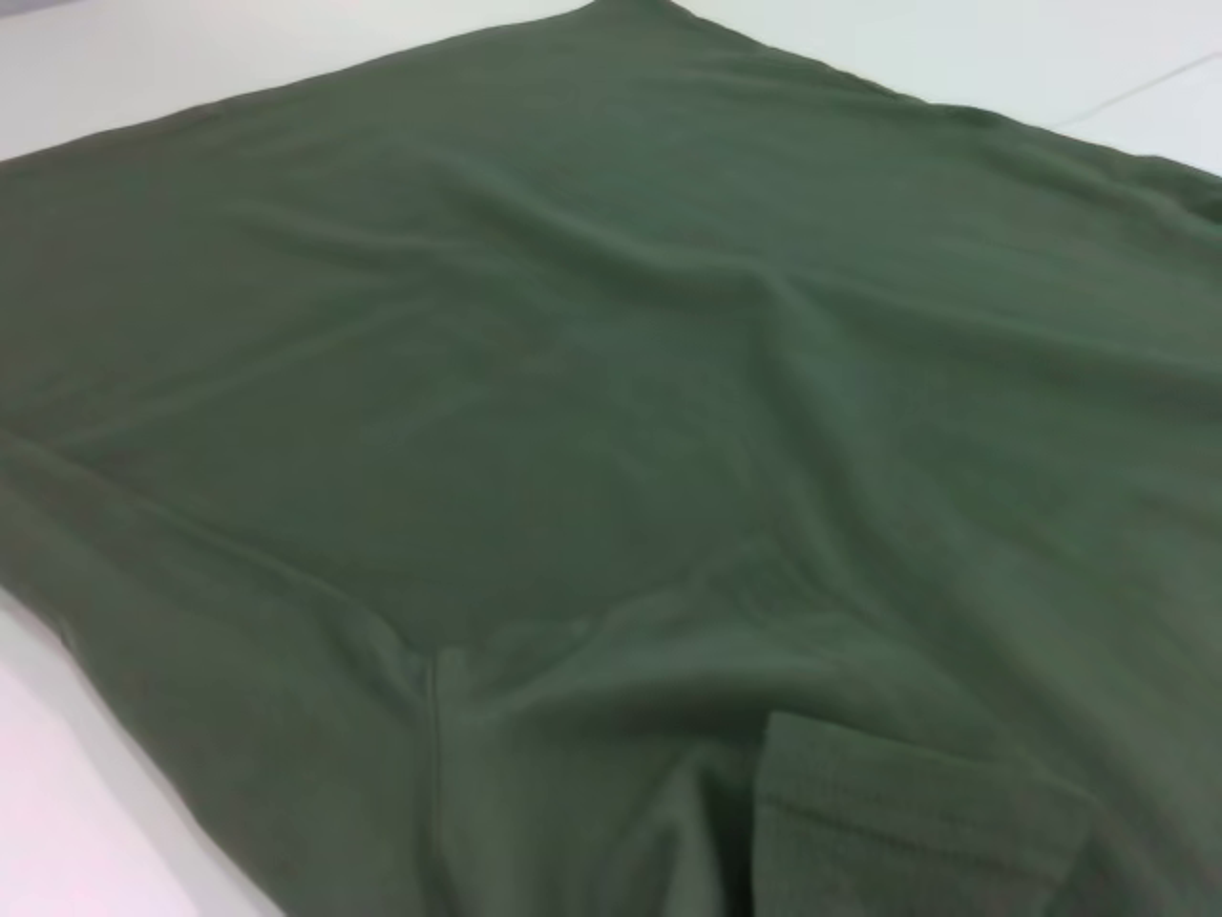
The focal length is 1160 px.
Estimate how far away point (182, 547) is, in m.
0.336
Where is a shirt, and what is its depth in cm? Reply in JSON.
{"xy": [575, 383], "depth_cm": 39.5}
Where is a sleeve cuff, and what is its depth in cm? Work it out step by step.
Pixel: (898, 820)
Edge pixels: (753, 814), (1091, 814)
Apparent size = 1091 - 753 = 338 px
True size ≈ 7.1 cm
Distance from the camera = focal length × true size / apparent size = 1160 × 7.1 / 338 = 24.4 cm
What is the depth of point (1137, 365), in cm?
38.2
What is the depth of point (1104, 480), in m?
0.339
